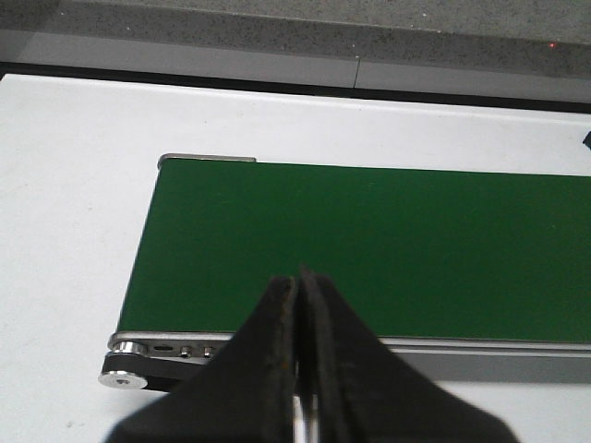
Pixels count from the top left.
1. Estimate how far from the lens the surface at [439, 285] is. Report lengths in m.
0.313
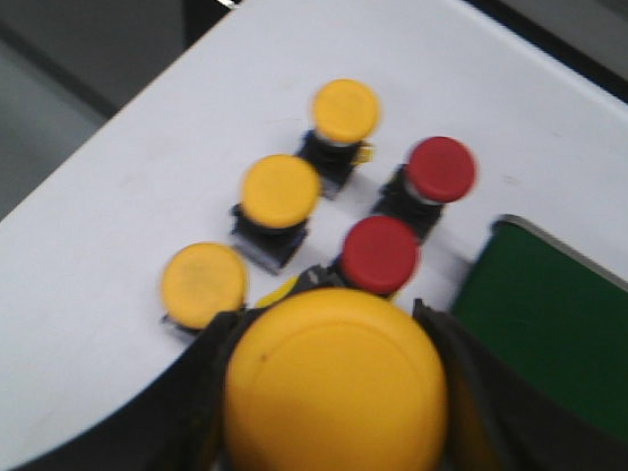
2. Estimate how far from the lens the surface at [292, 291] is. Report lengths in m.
0.261
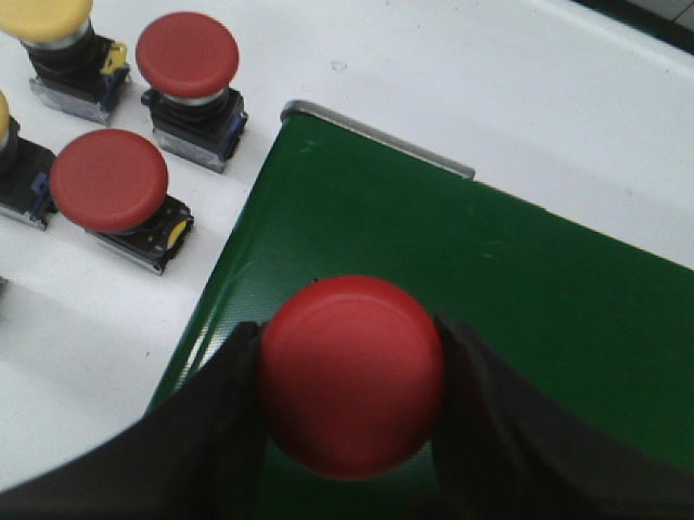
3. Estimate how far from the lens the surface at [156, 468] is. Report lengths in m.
0.065
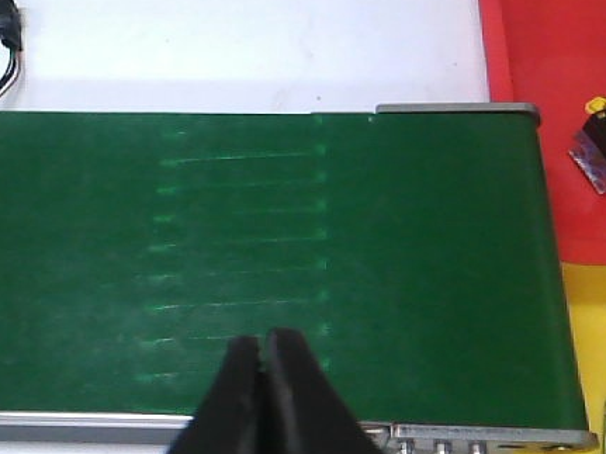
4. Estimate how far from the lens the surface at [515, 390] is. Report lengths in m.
0.287
